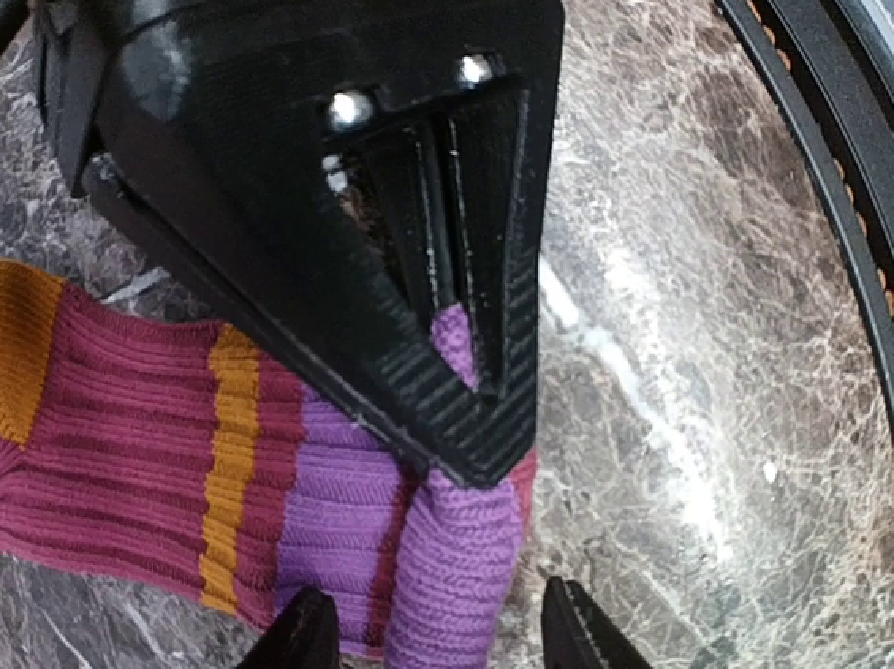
| the sock seen at x=113, y=445 left/right of gripper | Left |
| Hand cam up/down from the tool axis for the sock seen at x=113, y=445 | Up |
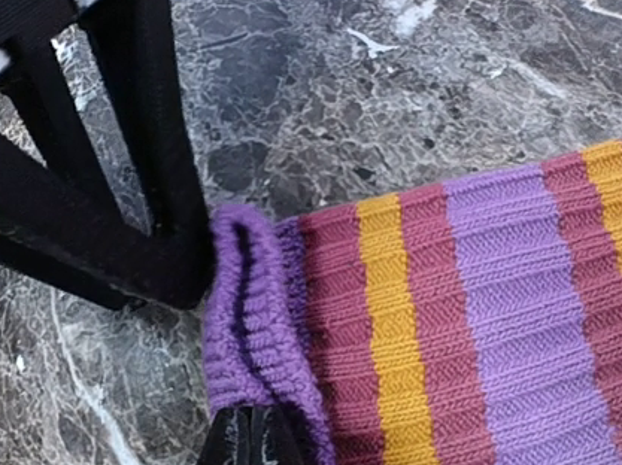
| the striped sock left/right of gripper | Right |
| Hand cam up/down from the tool axis for the striped sock | Up |
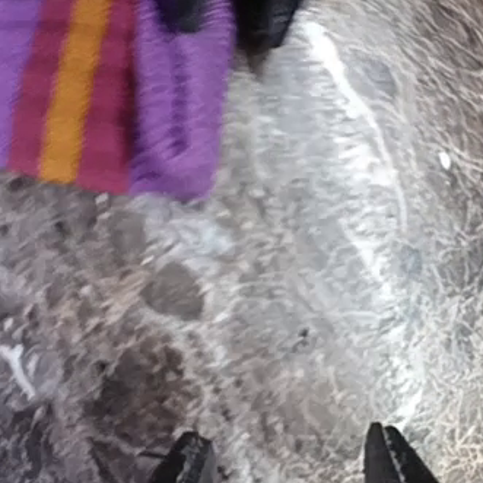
| the sock left/right of gripper | Left |
| Hand cam up/down from the tool axis for the sock | Up |
